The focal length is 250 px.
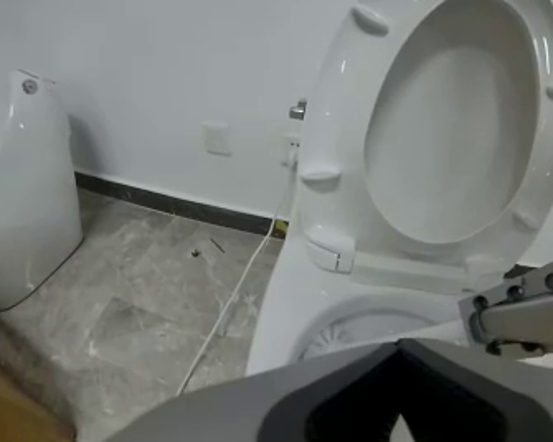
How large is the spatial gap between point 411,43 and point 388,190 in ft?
0.612

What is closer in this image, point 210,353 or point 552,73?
point 552,73

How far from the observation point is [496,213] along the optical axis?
0.230 metres

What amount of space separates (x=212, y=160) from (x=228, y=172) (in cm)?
6.5

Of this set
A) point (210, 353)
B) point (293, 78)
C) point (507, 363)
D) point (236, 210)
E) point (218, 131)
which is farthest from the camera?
point (236, 210)

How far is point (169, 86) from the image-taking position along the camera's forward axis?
0.735 m

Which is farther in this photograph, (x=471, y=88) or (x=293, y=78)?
(x=293, y=78)

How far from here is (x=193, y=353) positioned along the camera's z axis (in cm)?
66.1

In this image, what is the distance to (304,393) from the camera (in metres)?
0.068

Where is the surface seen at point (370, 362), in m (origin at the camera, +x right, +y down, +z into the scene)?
(0.031, 0.053, 0.081)

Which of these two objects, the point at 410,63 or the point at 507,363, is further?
the point at 410,63

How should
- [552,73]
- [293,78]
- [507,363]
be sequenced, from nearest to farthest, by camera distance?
[507,363] < [552,73] < [293,78]

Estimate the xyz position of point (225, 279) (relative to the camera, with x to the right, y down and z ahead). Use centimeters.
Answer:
(-16.7, 18.3, 83.0)

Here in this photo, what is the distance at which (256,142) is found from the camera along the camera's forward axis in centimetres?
74.1

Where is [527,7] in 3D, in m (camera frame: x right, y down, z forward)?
(0.244, -0.256, 0.127)

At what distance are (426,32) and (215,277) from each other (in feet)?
2.705

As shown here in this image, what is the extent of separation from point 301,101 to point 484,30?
0.855ft

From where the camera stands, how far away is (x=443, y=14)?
0.183 m

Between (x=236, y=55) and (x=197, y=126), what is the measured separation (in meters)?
0.254

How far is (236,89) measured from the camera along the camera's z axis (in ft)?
2.177

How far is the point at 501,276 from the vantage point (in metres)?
0.260

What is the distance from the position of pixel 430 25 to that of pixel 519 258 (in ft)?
1.138

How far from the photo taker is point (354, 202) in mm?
296
